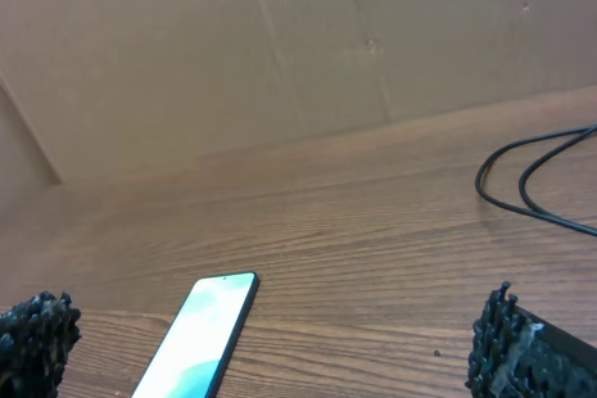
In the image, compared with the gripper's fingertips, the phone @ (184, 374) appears lower.
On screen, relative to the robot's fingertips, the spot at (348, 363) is lower.
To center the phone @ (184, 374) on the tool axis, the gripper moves 7.7 cm to the left and 22.1 cm down.
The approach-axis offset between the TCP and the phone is 16.2 cm.
